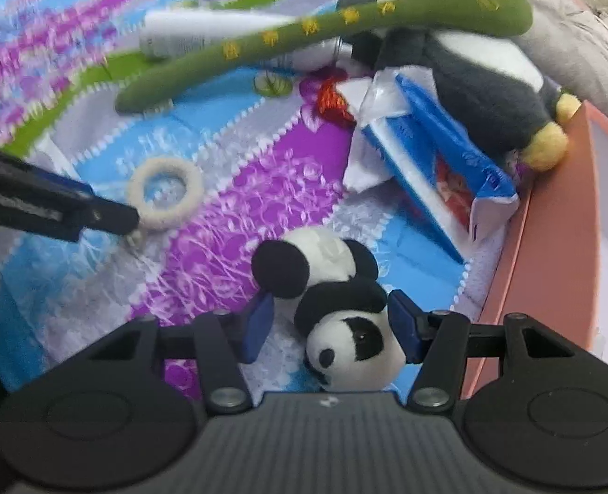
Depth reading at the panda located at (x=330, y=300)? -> Seen from the camera, the panda located at (x=330, y=300) lies at a depth of 6.0 inches.
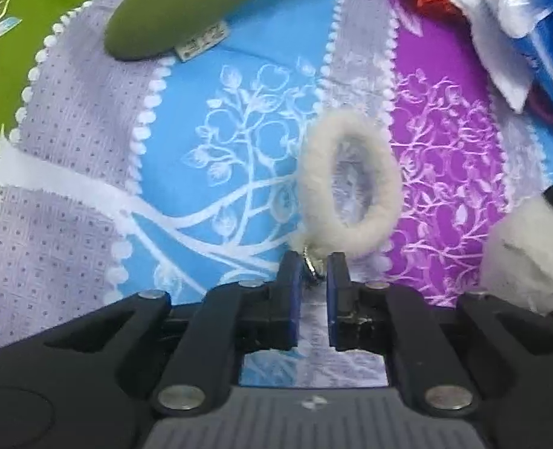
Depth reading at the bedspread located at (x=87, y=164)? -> Seen from the camera, the bedspread located at (x=87, y=164) lies at a depth of 6.5 inches.
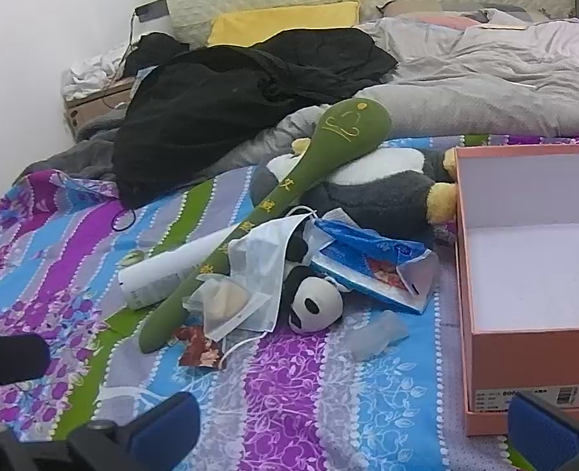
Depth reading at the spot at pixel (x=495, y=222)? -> Seen from the camera, the spot at pixel (x=495, y=222) lies at a depth of 23.9 inches.
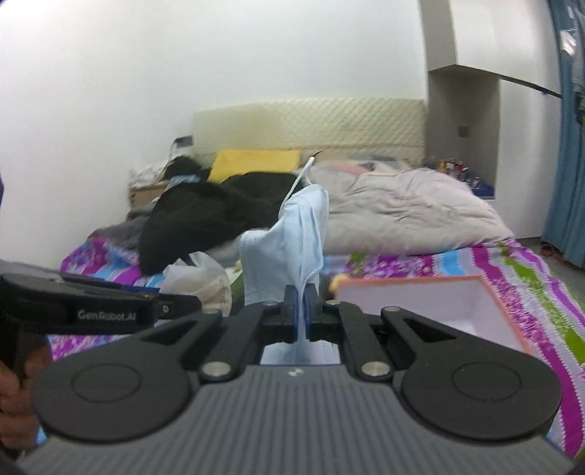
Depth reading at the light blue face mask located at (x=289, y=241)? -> Seen from the camera, the light blue face mask located at (x=289, y=241) lies at a depth of 6.2 inches.
